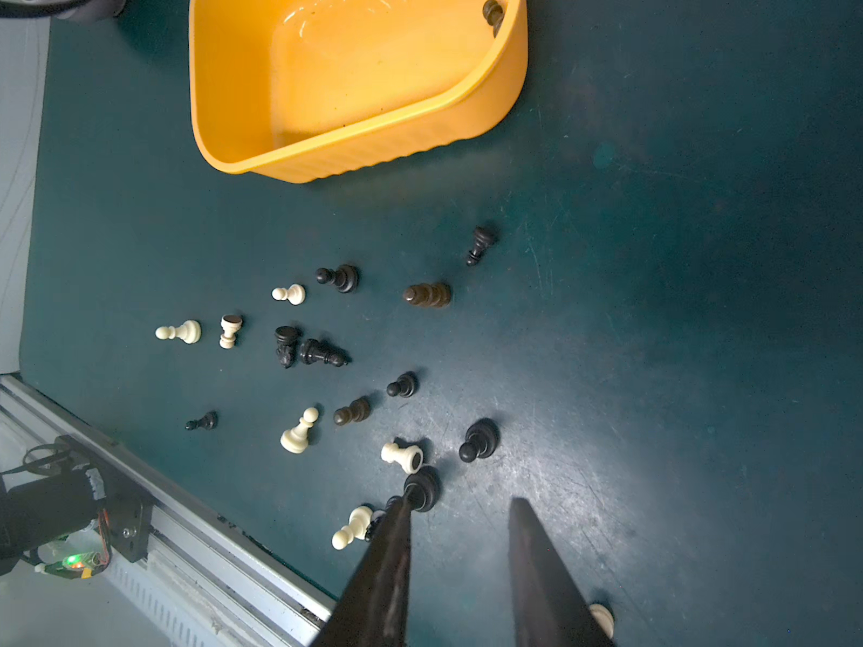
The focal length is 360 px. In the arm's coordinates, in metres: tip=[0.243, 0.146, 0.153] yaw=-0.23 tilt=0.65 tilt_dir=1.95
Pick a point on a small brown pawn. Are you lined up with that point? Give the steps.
Small brown pawn: at (428, 295)
Spot straight below the gripper: (544, 417)
Error right in the image ≈ -0.069 m
Error up in the image ≈ 0.073 m
Image right, in the arm's axes = (cos(yaw), sin(yaw)) = (cos(-0.23), sin(-0.23)) = (0.974, -0.228)
Image up, in the arm's axes = (-sin(yaw), cos(yaw)) = (0.228, 0.974)
Move = error right · image right + error up · image up = -0.069 · (0.974, -0.228) + 0.073 · (0.228, 0.974) = (-0.051, 0.087) m
Target = tip + move = (0.243, 0.146) + (-0.051, 0.087) = (0.192, 0.233) m
Distance to move = √((-0.051)² + 0.087²) = 0.101 m
Lined up (within 0.02 m)? 0.101 ≥ 0.02, so no
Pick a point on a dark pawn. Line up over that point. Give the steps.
Dark pawn: at (482, 434)
Spot straight below the gripper: (544, 417)
Error right in the image ≈ -0.038 m
Error up in the image ≈ -0.012 m
Image right, in the arm's axes = (cos(yaw), sin(yaw)) = (cos(-0.23), sin(-0.23)) = (0.974, -0.228)
Image up, in the arm's axes = (-sin(yaw), cos(yaw)) = (0.228, 0.974)
Move = error right · image right + error up · image up = -0.038 · (0.974, -0.228) + (-0.012) · (0.228, 0.974) = (-0.040, -0.003) m
Target = tip + move = (0.243, 0.146) + (-0.040, -0.003) = (0.203, 0.143) m
Distance to move = √((-0.040)² + (-0.003)²) = 0.040 m
Lined up already (within 0.02 m)? 0.040 ≥ 0.02, so no
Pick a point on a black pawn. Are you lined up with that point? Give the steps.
Black pawn: at (482, 236)
Spot straight below the gripper: (544, 417)
Error right in the image ≈ -0.035 m
Error up in the image ≈ 0.108 m
Image right, in the arm's axes = (cos(yaw), sin(yaw)) = (cos(-0.23), sin(-0.23)) = (0.974, -0.228)
Image up, in the arm's axes = (-sin(yaw), cos(yaw)) = (0.228, 0.974)
Move = error right · image right + error up · image up = -0.035 · (0.974, -0.228) + 0.108 · (0.228, 0.974) = (-0.009, 0.113) m
Target = tip + move = (0.243, 0.146) + (-0.009, 0.113) = (0.234, 0.259) m
Distance to move = √((-0.009)² + 0.113²) = 0.113 m
Lined up (within 0.02 m)? 0.113 ≥ 0.02, so no
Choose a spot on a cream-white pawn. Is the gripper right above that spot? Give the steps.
Cream-white pawn: at (187, 331)
Spot straight below the gripper: (544, 417)
Error right in the image ≈ -0.343 m
Error up in the image ≈ 0.053 m
Image right, in the arm's axes = (cos(yaw), sin(yaw)) = (cos(-0.23), sin(-0.23)) = (0.974, -0.228)
Image up, in the arm's axes = (-sin(yaw), cos(yaw)) = (0.228, 0.974)
Move = error right · image right + error up · image up = -0.343 · (0.974, -0.228) + 0.053 · (0.228, 0.974) = (-0.322, 0.130) m
Target = tip + move = (0.243, 0.146) + (-0.322, 0.130) = (-0.079, 0.276) m
Distance to move = √((-0.322)² + 0.130²) = 0.347 m
Lined up (within 0.02 m)? 0.347 ≥ 0.02, so no
